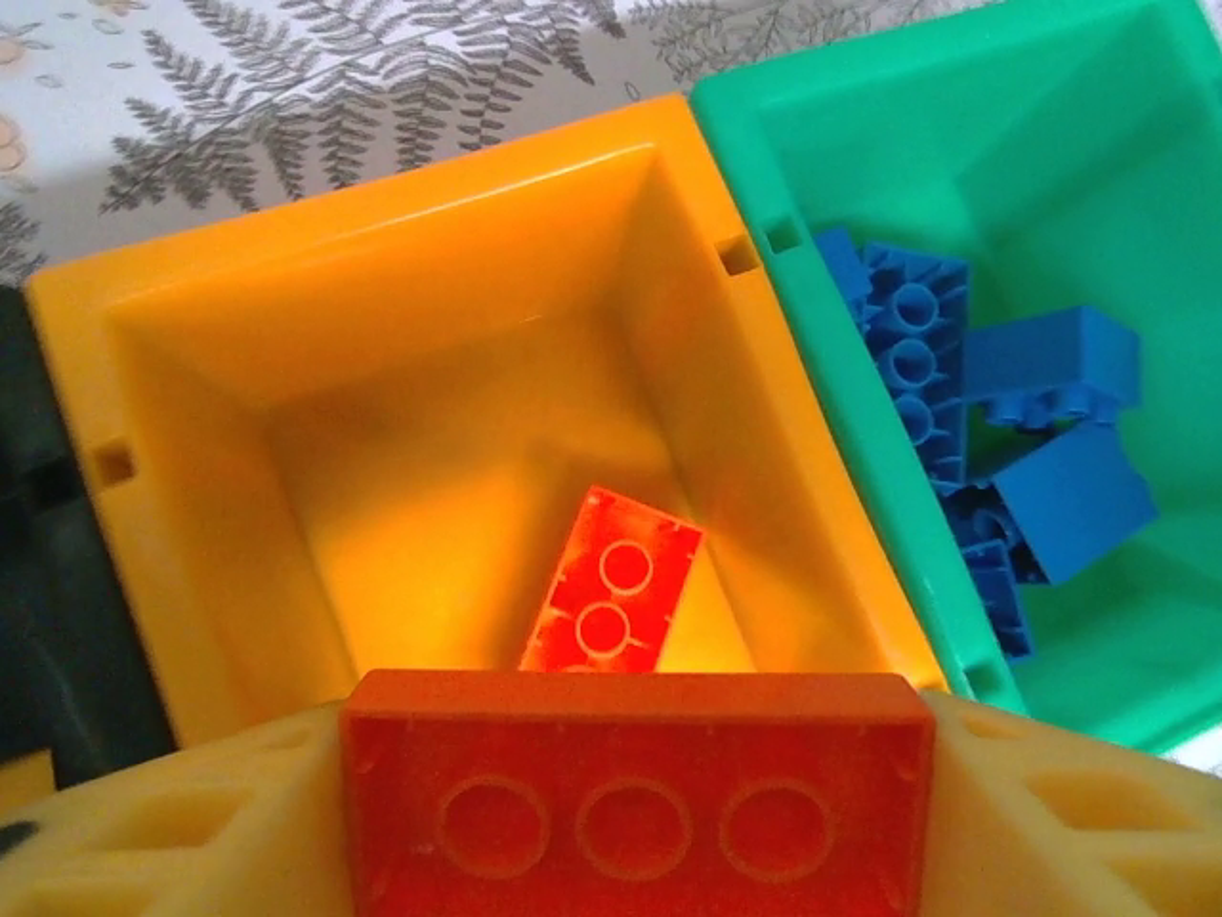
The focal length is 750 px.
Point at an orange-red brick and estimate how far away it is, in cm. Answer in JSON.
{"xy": [634, 755], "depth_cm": 7.5}
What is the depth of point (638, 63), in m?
0.23
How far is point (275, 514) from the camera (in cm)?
17.3
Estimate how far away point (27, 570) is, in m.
0.12
